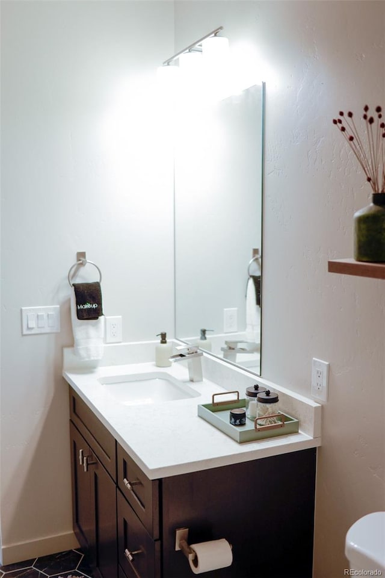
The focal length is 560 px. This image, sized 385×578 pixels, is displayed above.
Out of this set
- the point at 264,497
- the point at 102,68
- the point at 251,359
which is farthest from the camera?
the point at 102,68

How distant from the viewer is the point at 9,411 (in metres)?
2.49

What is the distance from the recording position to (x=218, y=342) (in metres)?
2.39

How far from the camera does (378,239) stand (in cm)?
126

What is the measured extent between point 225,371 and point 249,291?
36 centimetres

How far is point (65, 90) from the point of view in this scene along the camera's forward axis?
2.46 m

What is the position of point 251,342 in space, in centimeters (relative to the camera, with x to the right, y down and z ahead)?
(22, 20, 211)

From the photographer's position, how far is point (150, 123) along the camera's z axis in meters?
2.64

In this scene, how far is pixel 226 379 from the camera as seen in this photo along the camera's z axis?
88.7 inches

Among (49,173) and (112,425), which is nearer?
(112,425)

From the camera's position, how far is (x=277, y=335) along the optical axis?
1942 millimetres

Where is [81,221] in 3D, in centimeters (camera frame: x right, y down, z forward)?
(-50, -31, 254)

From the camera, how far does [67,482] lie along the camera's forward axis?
8.59 ft

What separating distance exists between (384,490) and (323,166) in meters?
0.92

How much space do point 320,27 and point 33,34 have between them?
1306 millimetres

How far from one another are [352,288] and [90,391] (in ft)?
3.79

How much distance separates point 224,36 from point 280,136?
0.61 meters

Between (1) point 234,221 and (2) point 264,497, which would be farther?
(1) point 234,221

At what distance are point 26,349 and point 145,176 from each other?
3.16 feet

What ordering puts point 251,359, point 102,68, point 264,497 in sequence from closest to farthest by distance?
point 264,497 < point 251,359 < point 102,68

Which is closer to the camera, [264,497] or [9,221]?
[264,497]

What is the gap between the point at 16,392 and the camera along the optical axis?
2.49 metres

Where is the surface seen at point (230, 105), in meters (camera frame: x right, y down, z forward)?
(0.15, -0.71, 2.20)
